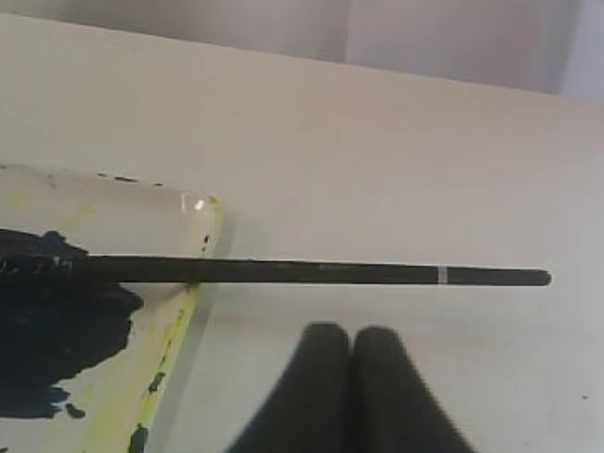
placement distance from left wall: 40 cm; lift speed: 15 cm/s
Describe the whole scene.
A long, thin black brush handle lies across a pale surface, with its left part over a white tray that has yellow marks and a patch of dark paint. Two blurry dark gripper fingers show at the bottom of the photo.
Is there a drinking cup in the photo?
No, there isn't.
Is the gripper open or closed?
It looks closed.
How far into the scene is the tray at (163, 371), counting from the camera? Tell me briefly.
405 mm or so.
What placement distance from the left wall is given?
40 cm
